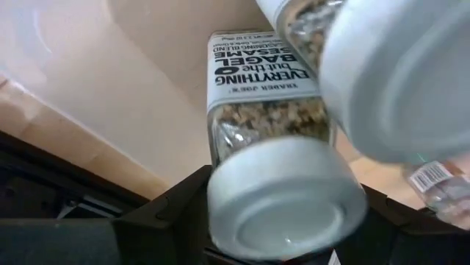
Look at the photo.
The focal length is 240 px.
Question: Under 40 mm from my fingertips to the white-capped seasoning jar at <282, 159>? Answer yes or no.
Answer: No

